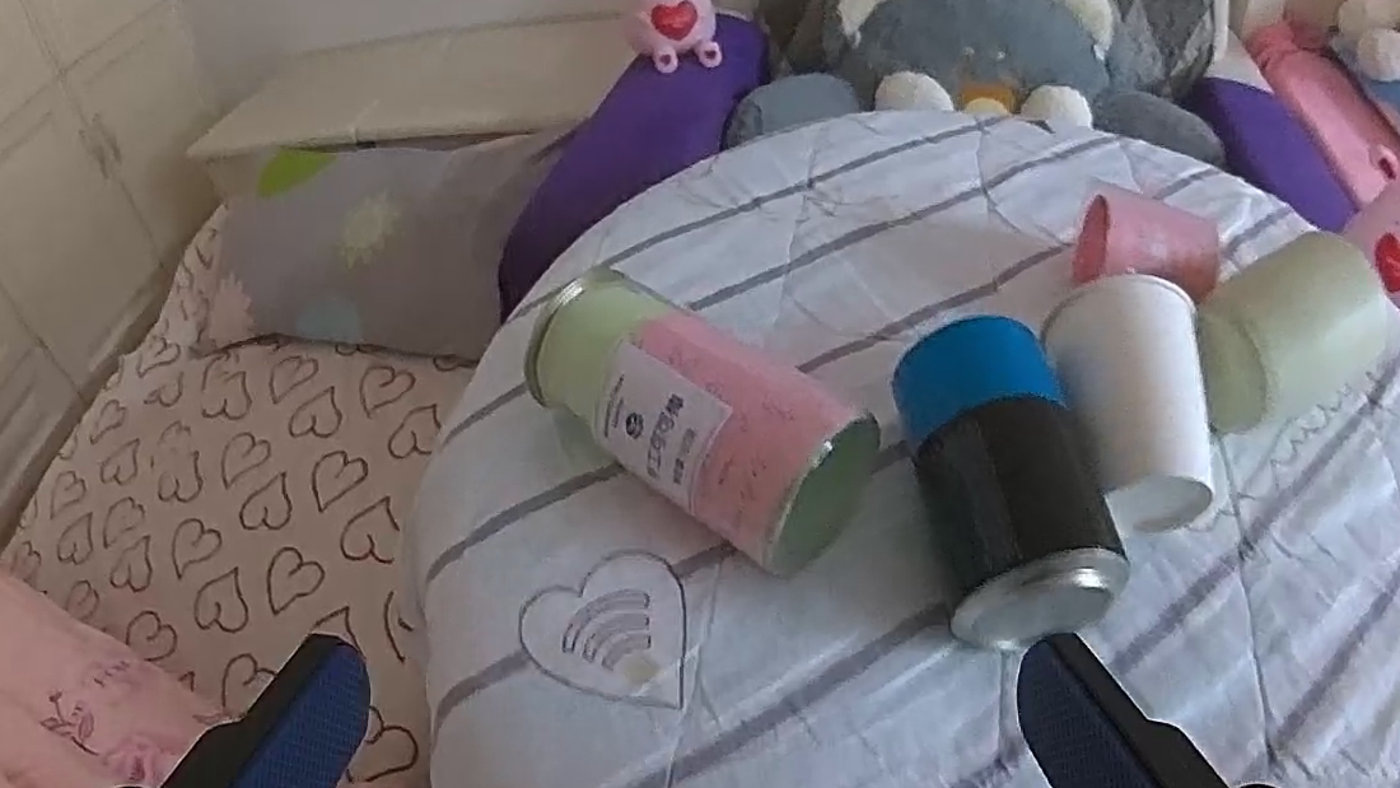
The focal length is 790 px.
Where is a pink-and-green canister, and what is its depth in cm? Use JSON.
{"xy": [707, 425], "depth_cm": 27.1}
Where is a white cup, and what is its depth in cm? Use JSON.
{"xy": [1139, 394], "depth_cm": 26.3}
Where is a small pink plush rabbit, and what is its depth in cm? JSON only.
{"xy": [671, 5], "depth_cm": 87.7}
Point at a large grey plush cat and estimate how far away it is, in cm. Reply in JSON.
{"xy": [974, 50], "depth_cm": 84.7}
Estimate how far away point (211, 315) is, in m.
1.127
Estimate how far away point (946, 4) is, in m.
0.843
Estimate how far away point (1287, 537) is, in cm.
26.4
